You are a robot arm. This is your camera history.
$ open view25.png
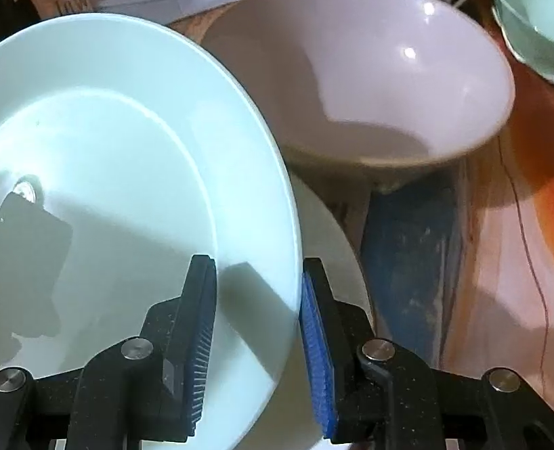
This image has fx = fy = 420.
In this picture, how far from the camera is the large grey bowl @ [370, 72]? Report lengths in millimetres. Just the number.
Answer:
242
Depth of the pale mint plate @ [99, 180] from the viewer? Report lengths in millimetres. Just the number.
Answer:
138
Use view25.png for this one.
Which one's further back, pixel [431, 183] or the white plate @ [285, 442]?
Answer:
pixel [431, 183]
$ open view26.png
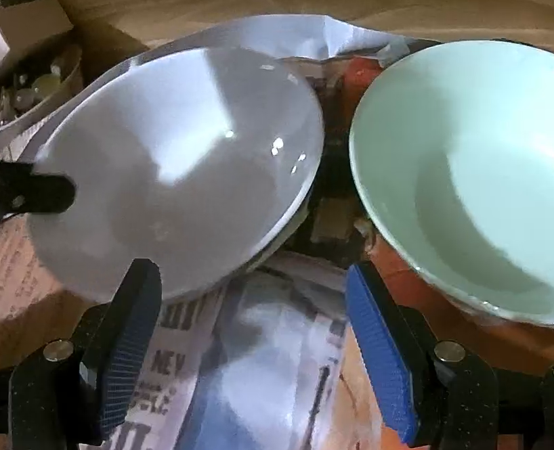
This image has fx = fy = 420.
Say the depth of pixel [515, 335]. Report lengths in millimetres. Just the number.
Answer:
149
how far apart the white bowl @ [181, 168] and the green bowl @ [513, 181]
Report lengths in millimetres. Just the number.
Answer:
173
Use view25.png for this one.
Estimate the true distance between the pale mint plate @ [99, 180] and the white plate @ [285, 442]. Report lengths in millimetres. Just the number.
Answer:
112
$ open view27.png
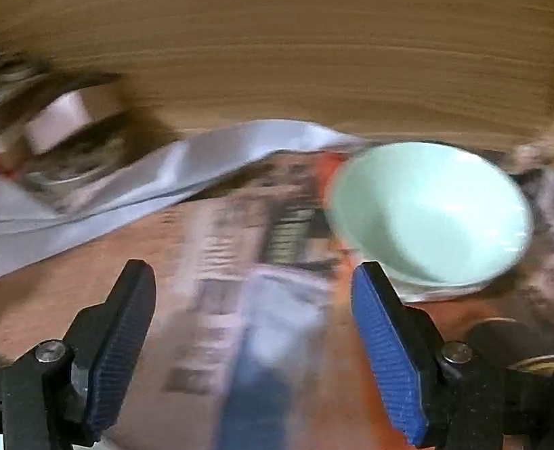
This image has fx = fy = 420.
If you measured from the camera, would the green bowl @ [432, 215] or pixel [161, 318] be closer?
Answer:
pixel [161, 318]
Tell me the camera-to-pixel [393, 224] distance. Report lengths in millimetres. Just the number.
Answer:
331
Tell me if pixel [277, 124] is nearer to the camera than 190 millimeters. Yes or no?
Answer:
No.
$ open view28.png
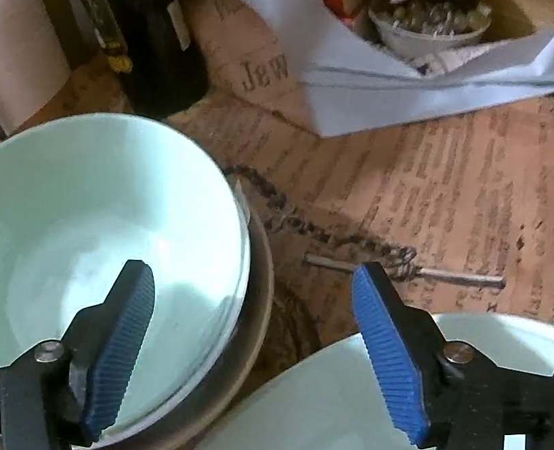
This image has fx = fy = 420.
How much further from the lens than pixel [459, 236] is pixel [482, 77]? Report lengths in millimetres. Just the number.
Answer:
67
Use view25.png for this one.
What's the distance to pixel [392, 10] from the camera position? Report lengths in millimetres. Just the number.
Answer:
224
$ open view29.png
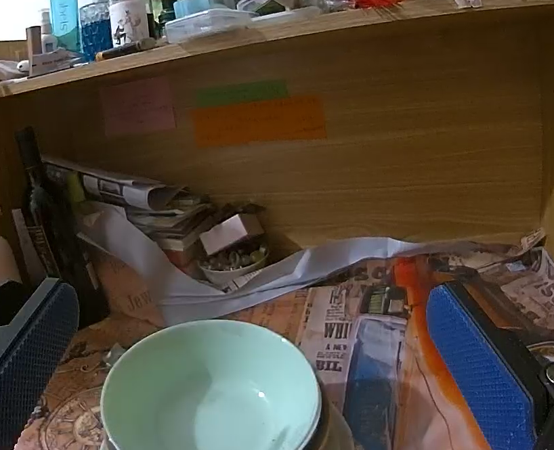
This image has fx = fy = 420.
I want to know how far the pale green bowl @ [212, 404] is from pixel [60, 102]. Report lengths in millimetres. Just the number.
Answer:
606
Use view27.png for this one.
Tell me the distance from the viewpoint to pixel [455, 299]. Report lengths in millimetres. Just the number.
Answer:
278
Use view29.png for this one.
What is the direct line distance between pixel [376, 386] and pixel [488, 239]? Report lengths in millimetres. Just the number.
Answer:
315
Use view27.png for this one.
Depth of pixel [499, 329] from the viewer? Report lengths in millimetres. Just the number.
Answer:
253
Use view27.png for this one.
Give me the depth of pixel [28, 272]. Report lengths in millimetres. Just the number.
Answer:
318
